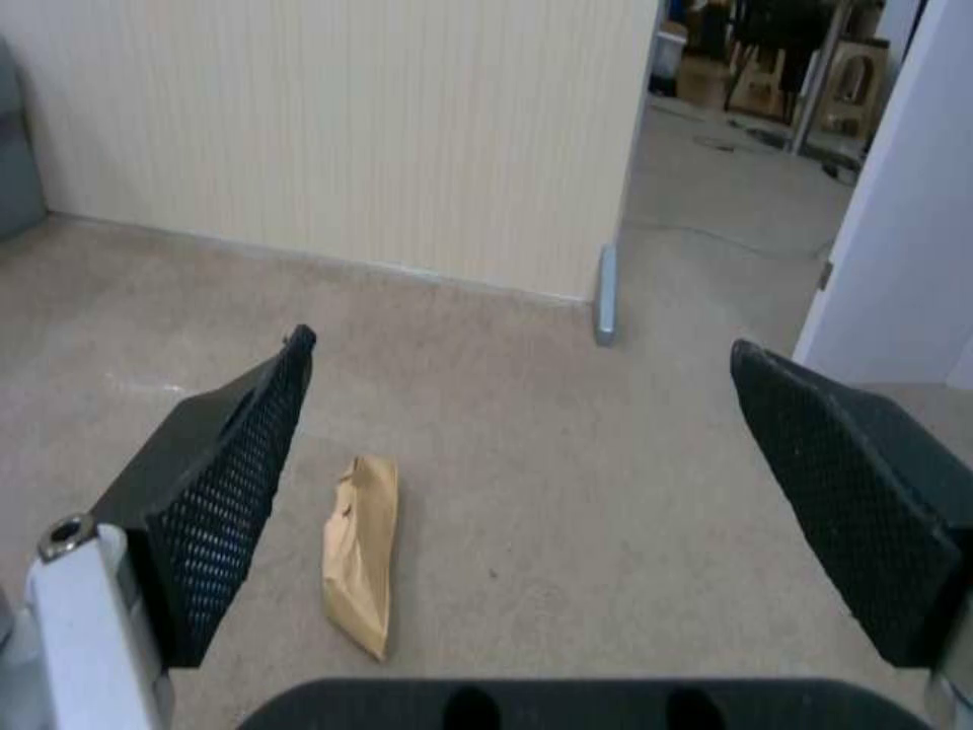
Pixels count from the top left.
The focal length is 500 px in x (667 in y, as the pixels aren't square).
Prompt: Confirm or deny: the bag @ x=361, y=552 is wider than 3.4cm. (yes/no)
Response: Yes

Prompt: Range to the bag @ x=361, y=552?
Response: 21.0in

